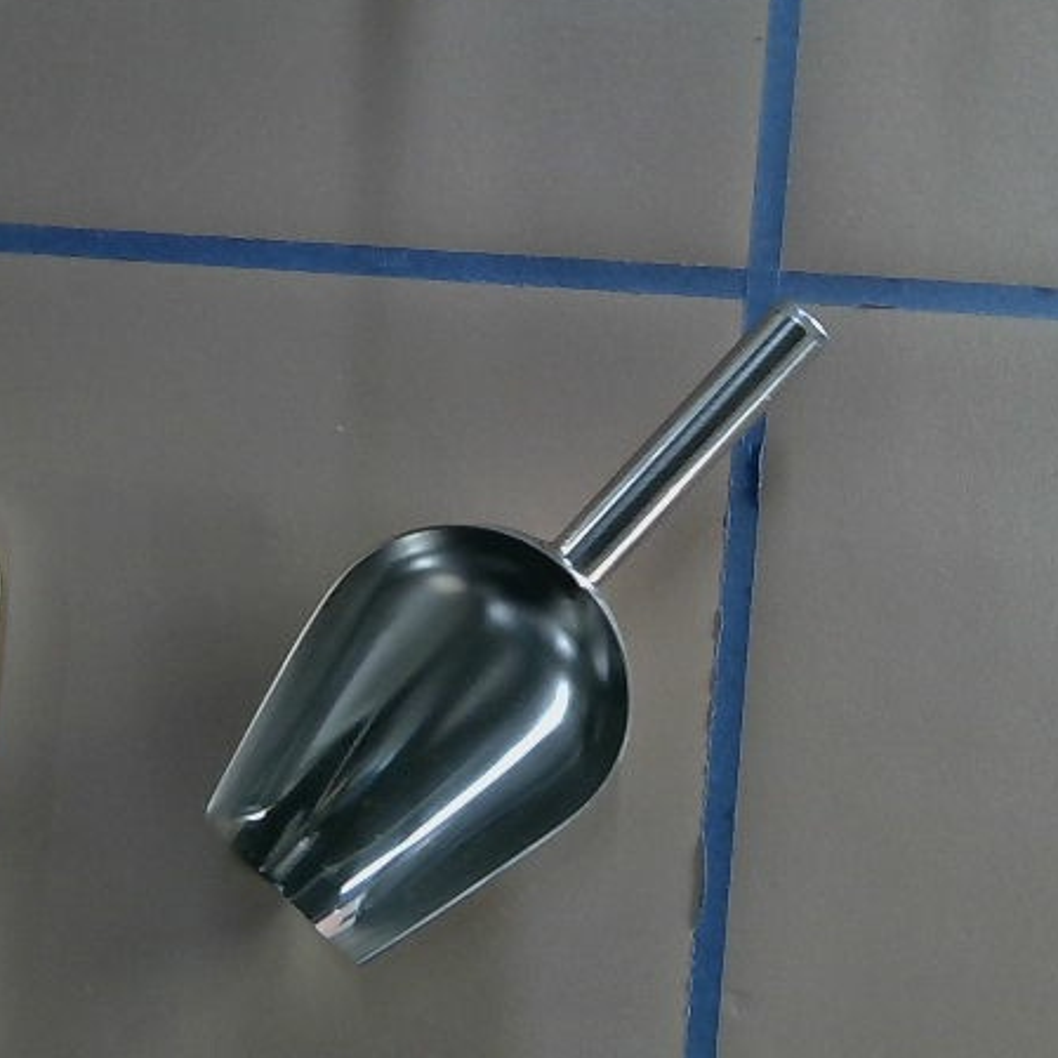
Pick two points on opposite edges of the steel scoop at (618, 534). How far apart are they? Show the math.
Actual size ≈ 23.6 cm
Endpoints: (271, 882), (823, 331)
Size in the image = √((823 - 271)² + (882 - 331)²) = 780 px
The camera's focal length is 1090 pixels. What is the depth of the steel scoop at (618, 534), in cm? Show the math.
Depth = focal length × actual size / size in the image = 1090 × 23.6 / 780 = 33.0 cm
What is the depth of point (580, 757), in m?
0.326
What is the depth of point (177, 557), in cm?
36.6
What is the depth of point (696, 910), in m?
0.352
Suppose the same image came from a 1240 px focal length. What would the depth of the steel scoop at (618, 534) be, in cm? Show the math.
Depth = focal length × actual size / size in the image = 1240 × 23.6 / 780 = 37.5 cm
